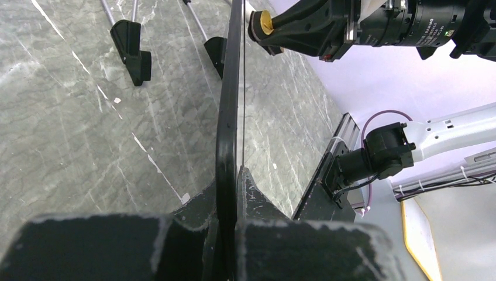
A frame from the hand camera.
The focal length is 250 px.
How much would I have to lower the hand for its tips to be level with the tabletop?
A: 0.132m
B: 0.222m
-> A
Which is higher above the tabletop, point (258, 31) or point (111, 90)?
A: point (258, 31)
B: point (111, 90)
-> A
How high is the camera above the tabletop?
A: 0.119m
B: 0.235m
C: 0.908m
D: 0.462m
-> B
